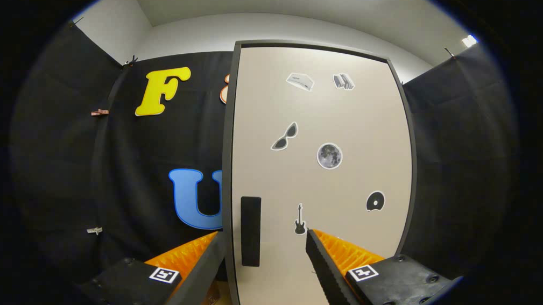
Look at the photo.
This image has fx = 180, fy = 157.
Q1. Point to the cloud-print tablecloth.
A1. I'd need a view that shows the cloud-print tablecloth, and this one doesn't.

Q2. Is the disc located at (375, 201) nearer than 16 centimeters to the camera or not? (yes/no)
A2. No

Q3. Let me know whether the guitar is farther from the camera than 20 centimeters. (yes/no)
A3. Yes

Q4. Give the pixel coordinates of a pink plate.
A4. I can't answer that: there isn't a pink plate in the photo.

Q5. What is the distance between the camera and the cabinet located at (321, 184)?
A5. Somewhere near 27.0 centimeters.

